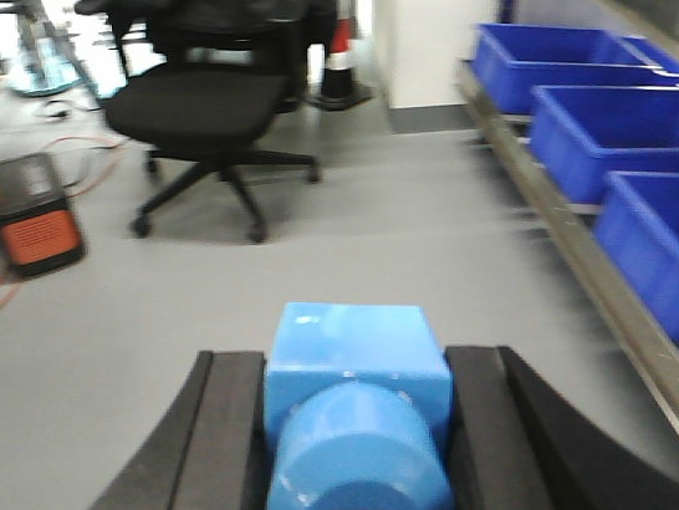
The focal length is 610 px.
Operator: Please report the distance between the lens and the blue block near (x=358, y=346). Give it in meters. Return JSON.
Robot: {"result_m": 0.11}
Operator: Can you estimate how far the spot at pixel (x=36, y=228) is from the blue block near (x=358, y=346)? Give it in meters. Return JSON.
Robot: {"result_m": 1.84}
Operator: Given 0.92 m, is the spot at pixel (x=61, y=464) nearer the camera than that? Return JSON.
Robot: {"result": false}
